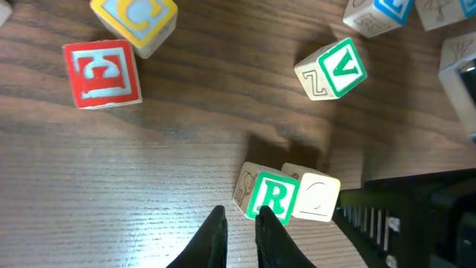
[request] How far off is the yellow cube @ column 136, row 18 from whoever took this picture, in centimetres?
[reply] 11.7 cm
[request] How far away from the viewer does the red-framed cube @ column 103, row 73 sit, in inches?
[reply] 4.5 in
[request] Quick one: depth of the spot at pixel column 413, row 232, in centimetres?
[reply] 10.9 cm
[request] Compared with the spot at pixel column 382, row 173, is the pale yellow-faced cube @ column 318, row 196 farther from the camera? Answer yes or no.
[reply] no
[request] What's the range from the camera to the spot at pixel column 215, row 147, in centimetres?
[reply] 16.6 cm
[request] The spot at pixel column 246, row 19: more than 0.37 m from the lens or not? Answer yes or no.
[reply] no
